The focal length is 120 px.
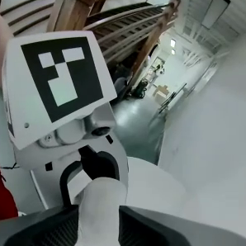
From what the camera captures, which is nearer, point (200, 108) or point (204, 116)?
point (204, 116)

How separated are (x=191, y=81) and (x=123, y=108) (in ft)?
6.886

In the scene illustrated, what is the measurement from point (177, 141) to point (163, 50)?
123.55 inches

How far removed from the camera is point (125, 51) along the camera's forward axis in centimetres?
190.6

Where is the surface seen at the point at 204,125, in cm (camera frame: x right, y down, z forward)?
(90.0, 1.0, 132.4)

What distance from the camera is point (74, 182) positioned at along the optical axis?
229 millimetres

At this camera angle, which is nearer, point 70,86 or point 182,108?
point 70,86

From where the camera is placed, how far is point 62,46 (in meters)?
0.084

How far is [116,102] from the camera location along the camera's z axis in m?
2.677

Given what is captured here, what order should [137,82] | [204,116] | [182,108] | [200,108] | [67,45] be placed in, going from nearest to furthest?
[67,45]
[204,116]
[200,108]
[182,108]
[137,82]

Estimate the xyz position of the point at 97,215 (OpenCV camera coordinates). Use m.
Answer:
(-0.022, 0.091, 0.101)

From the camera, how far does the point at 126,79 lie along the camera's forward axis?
2117mm

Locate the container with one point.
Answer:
[97, 243]

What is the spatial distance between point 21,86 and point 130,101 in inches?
121.85

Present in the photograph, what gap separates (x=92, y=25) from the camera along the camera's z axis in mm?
829

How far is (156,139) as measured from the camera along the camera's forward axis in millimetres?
2439

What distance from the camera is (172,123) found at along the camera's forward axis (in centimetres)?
252.9

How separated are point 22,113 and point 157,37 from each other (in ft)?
8.807
